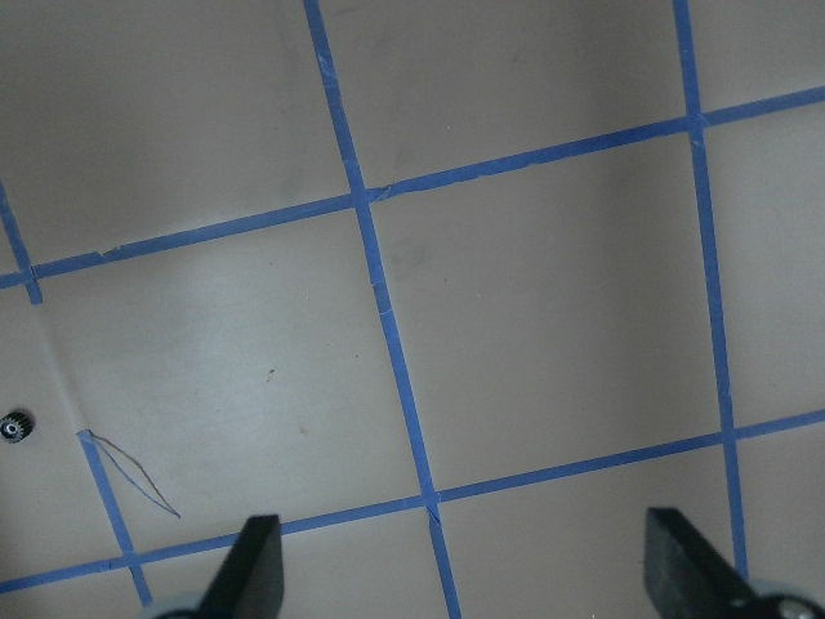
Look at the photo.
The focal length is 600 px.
- how far do I still have to push forward to be even with the small black bearing gear
A rough figure will do.
- about 28 cm
- Left of the end effector or right of it, where's the small black bearing gear?
- left
